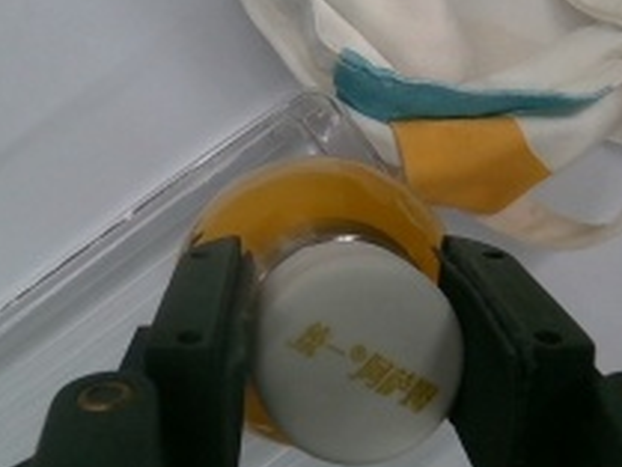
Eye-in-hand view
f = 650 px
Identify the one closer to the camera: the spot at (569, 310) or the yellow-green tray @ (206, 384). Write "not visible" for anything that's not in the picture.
not visible

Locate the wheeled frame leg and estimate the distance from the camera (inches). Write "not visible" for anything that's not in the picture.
not visible

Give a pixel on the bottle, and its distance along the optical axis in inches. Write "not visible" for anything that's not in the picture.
(358, 364), 3.6 inches

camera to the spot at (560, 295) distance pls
Somewhere near 12.5 inches.

